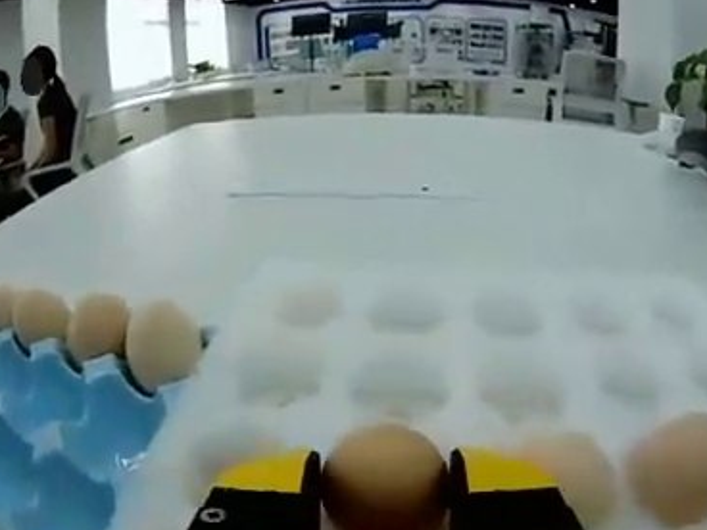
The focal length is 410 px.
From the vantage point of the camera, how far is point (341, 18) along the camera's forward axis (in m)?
5.15

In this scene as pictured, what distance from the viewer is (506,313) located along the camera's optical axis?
201mm

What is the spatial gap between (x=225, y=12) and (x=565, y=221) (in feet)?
23.78

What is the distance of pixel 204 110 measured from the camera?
315.3 centimetres

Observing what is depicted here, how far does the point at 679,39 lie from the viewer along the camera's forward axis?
1.89 m

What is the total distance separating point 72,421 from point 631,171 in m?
0.75

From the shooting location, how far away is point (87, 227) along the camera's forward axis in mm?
434

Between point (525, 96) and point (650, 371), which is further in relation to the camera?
point (525, 96)

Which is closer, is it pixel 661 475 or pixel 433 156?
pixel 661 475

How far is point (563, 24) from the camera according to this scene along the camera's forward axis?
509.2 centimetres

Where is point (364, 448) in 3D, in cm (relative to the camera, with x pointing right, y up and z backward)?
(0.2, -5.4, -11.0)

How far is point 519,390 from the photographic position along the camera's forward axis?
0.15m

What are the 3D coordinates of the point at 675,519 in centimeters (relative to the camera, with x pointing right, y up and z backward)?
(10.2, -8.5, -8.1)

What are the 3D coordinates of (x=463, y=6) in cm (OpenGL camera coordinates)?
(170.9, 419.3, -542.6)

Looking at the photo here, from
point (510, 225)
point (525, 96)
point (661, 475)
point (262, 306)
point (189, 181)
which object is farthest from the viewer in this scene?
point (525, 96)

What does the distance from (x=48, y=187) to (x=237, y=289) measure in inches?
79.09

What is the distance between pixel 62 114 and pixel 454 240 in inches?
83.75

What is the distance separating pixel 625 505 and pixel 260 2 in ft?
24.00

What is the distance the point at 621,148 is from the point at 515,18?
20.625 feet

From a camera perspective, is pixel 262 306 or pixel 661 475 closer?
pixel 661 475

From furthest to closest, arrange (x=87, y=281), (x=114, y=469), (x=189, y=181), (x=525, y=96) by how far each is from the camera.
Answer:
(x=525, y=96), (x=189, y=181), (x=87, y=281), (x=114, y=469)

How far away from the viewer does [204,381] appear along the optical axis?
166 mm

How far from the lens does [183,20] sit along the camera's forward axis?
5.22 meters
